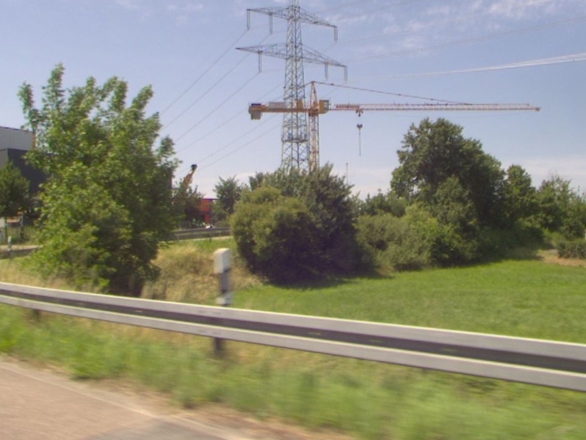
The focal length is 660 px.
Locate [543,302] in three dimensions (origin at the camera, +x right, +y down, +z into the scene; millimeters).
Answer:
(12198, 3874, 32181)

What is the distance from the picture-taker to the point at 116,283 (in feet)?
79.1

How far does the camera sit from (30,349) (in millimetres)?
8144

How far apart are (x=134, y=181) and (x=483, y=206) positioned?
58407mm

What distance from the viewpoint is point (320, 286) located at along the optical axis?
43.0 m

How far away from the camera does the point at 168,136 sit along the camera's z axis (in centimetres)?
2643

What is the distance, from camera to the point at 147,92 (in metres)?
26.1

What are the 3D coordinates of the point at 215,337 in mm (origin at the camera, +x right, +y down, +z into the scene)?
(-784, 1139, 6699)

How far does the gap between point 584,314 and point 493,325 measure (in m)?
6.61

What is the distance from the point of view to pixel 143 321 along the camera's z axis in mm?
7522

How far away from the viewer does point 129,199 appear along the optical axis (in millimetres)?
27734

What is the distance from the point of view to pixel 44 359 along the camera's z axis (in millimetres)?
7763

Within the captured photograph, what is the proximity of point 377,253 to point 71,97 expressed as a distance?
117 feet

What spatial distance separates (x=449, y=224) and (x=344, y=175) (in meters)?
18.1

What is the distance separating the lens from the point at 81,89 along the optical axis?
27.0 metres

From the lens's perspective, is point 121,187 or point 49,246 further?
point 121,187

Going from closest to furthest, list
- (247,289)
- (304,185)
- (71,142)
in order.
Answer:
(71,142) → (247,289) → (304,185)

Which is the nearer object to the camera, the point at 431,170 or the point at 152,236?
the point at 152,236

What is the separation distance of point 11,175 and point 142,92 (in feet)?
125

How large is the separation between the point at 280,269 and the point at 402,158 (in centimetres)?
3205

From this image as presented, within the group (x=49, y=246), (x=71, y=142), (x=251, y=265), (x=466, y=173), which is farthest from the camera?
(x=466, y=173)

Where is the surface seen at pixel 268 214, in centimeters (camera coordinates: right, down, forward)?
(-162, -33, 4296)

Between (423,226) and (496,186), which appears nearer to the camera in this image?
(423,226)
